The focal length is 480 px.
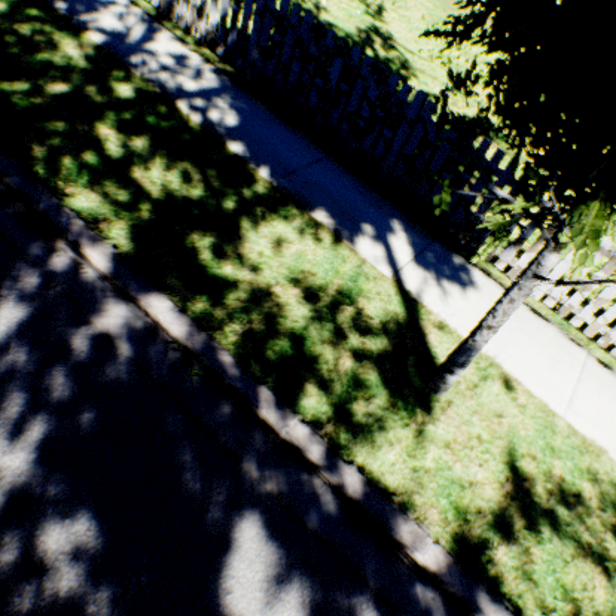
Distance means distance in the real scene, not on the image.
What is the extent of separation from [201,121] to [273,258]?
7.41 feet

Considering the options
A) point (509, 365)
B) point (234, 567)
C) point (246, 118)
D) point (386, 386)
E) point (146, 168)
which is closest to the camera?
point (234, 567)

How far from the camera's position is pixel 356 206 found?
5.68 m

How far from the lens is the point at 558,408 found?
178 inches

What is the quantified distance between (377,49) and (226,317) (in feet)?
24.5

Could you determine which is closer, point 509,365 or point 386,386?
point 386,386

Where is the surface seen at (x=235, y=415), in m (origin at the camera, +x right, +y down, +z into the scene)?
(-0.53, 0.83, 3.79)

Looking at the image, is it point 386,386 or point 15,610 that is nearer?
point 15,610

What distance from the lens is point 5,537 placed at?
300cm

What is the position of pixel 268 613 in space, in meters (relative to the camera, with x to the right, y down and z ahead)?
(-0.22, 1.89, 3.04)

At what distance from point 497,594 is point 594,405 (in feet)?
7.84

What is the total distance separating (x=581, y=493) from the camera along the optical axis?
3.97 m

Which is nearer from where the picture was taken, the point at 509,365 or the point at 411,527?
the point at 411,527

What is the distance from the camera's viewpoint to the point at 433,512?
355 cm

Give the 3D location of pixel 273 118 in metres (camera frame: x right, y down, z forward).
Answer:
(-0.42, -2.51, 6.37)

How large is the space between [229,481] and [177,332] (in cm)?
125

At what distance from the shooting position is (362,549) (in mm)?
3392

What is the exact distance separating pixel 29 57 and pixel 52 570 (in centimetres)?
534

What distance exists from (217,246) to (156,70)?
121 inches

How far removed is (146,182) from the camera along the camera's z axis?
4963mm

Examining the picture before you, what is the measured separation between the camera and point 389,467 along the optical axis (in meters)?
3.69

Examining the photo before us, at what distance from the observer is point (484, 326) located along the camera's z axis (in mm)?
3553

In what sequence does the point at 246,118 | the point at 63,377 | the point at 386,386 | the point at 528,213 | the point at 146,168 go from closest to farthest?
the point at 528,213 < the point at 63,377 < the point at 386,386 < the point at 146,168 < the point at 246,118
